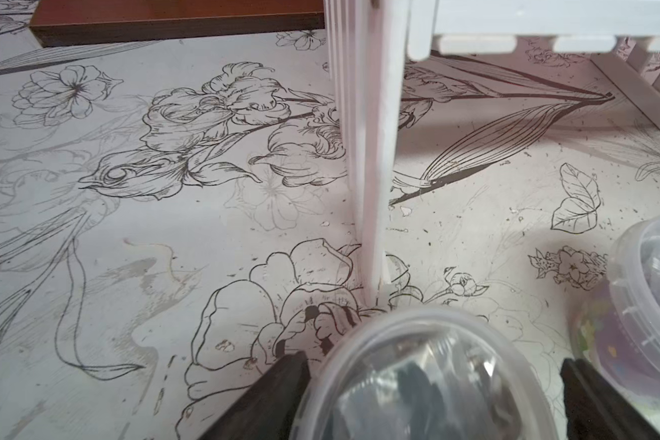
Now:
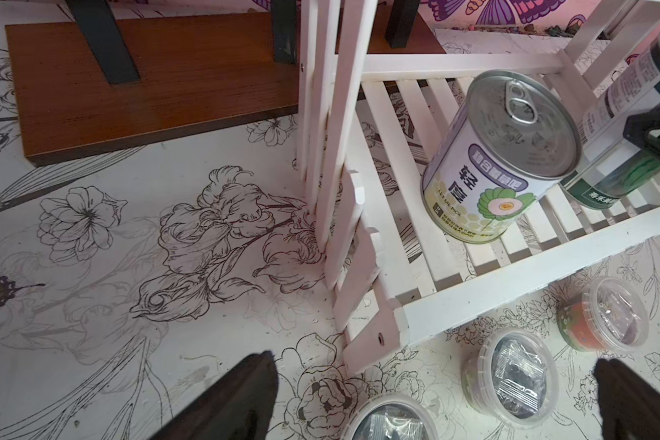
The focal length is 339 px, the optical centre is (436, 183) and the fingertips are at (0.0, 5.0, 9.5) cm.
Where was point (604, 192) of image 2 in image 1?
out of view
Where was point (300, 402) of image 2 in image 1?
[282, 331]
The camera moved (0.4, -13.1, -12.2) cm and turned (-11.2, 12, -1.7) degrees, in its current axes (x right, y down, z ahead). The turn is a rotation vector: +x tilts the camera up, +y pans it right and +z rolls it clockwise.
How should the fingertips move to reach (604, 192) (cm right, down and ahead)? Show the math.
In image 1: out of view, so can't triangulate
Depth by eye ≈ 27.6 cm
Right of the camera = (x - centre x) × depth / focal length = (604 - 436) × 27.6 / 339 = 13.7 cm
Down from the camera = (y - centre y) × depth / focal length = (192 - 183) × 27.6 / 339 = 0.7 cm
From the fingertips = (right, down, depth) - fingertips = (13.7, 0.7, 27.6) - (0.0, 5.0, 9.5) = (13.7, -4.3, 18.1) cm
Would closing now pinch that exact spot? no
